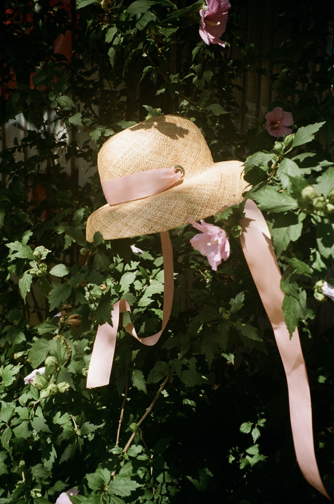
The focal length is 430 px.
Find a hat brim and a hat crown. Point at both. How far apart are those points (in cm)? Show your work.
Hat brim: pixel (172, 204), depth: about 73.2 cm
Hat crown: pixel (155, 148), depth: about 85.9 cm
Offset in the image plane: about 13.0 cm
Depth offset = 85.9 - 73.2 = 12.7 cm
Distance = sqrt(offset in the image plane^2 + depth offset^2) = sqrt(13.0^2 + 12.7^2) = 18.2 cm
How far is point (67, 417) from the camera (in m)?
0.930
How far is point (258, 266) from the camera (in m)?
0.667
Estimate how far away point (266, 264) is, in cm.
66.4
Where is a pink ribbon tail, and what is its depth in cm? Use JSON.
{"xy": [284, 345], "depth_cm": 65.0}
